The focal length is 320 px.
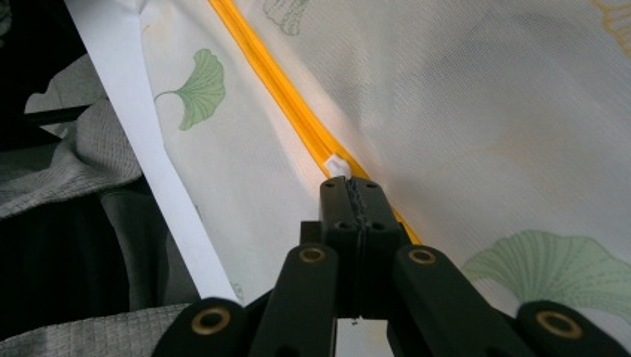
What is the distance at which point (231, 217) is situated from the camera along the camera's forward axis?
0.188 meters

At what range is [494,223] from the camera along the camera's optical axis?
135mm

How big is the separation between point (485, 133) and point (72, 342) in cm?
34.0

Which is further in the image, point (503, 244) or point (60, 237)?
point (60, 237)

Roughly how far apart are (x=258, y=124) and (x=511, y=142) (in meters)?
0.131

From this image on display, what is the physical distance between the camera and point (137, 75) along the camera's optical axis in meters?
0.256

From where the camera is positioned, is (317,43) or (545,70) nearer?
(545,70)

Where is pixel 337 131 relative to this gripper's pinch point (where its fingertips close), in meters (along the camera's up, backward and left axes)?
(0.031, -0.057, -0.003)

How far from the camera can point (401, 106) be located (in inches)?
6.32

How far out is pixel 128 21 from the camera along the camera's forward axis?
276mm

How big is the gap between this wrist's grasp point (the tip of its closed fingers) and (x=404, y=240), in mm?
35

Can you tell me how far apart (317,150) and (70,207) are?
1.029 ft

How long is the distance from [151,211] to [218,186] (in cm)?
23.1

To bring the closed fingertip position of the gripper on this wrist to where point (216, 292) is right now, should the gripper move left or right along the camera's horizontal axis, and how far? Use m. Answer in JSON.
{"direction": "left", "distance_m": 0.064}

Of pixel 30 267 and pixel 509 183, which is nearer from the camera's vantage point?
pixel 509 183

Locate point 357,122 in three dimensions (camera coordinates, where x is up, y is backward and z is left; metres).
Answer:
(0.029, -0.166, -0.022)

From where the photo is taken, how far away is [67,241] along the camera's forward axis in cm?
32.6

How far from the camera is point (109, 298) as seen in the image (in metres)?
0.322

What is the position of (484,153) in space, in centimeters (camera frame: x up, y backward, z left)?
(1.1, -14.2, -7.5)

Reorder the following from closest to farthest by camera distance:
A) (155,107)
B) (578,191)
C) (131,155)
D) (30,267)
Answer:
(578,191), (155,107), (30,267), (131,155)

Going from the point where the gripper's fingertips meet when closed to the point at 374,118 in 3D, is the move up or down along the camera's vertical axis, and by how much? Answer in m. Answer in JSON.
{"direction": "up", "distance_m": 0.037}

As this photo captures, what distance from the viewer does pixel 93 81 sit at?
1.394 metres

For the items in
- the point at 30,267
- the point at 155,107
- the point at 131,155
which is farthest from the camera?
the point at 131,155

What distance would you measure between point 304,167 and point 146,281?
0.274 meters

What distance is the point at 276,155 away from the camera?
0.184 meters

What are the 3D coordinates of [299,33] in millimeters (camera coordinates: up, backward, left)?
(84, -187, 9)

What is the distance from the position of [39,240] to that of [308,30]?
33.0 cm
